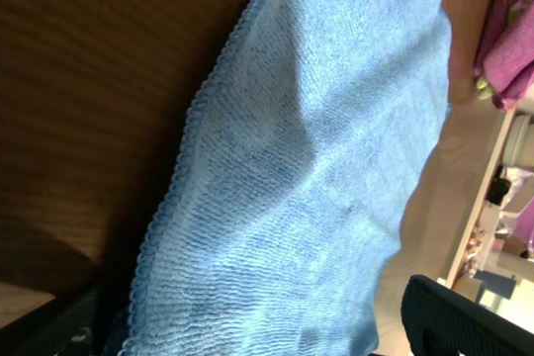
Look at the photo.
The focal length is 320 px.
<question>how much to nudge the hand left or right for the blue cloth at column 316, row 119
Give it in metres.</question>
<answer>right by 0.032 m</answer>
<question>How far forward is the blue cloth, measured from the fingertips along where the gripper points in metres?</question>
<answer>0.076 m</answer>
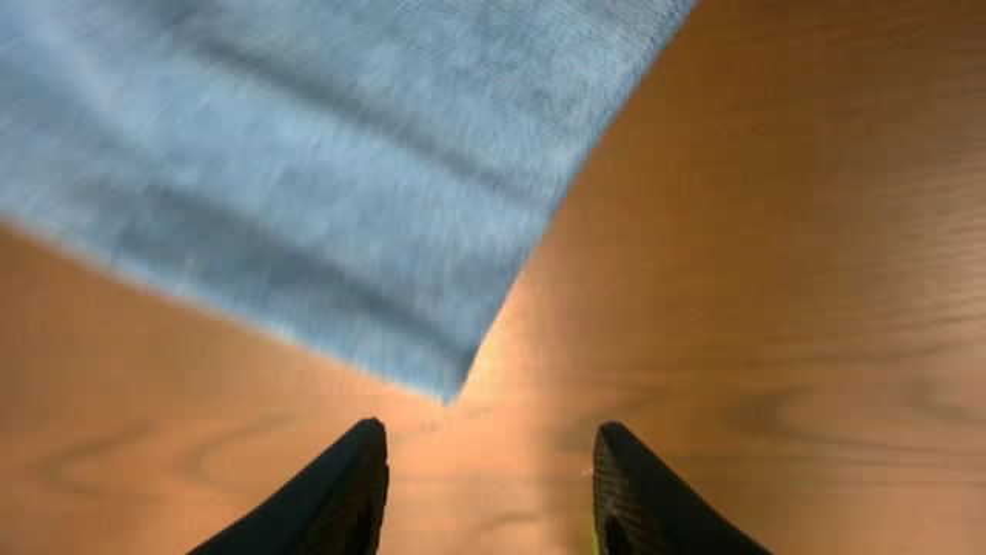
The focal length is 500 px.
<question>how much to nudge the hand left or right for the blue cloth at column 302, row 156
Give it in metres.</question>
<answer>left by 0.073 m</answer>
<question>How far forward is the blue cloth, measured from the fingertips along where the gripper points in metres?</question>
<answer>0.122 m</answer>
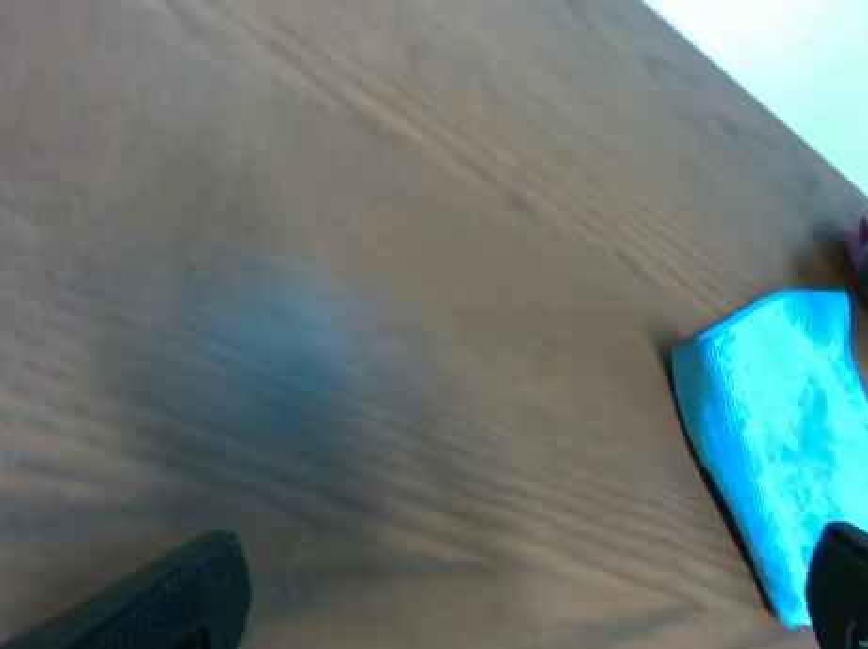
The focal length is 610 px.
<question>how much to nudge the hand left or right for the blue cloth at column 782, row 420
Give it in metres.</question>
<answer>right by 0.159 m</answer>
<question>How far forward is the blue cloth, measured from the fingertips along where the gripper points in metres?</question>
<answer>0.237 m</answer>
